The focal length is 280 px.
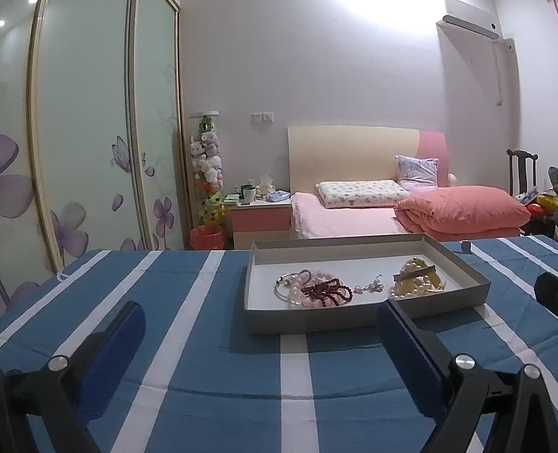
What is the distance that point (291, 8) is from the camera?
6.181 feet

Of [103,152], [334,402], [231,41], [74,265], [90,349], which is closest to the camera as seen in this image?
[90,349]

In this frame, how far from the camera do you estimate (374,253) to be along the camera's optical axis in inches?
18.73

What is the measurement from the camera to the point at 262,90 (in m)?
2.107

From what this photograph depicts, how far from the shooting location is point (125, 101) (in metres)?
1.264

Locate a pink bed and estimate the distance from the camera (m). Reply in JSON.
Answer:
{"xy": [409, 212], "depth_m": 1.466}

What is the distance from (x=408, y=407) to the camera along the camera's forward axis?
7.18 inches

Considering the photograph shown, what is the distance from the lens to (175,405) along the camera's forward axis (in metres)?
0.193

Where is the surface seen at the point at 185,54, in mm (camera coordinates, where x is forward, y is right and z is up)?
(1980, -782, 1480)

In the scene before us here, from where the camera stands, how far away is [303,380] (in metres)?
0.228

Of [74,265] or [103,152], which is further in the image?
[103,152]

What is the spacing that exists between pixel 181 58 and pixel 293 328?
244.8 centimetres

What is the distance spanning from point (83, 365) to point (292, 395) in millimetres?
196

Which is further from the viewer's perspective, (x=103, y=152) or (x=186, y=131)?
(x=186, y=131)

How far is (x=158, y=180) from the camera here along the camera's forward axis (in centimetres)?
172.2

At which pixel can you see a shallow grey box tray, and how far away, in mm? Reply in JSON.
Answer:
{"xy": [359, 319], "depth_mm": 290}

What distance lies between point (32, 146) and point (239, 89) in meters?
1.795

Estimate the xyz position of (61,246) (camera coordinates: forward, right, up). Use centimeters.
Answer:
(80.5, -79.6, -7.5)

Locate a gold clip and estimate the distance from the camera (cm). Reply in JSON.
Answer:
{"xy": [418, 280], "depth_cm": 33.5}

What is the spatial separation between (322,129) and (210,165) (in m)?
0.934

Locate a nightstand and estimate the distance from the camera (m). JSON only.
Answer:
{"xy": [260, 219], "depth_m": 2.046}
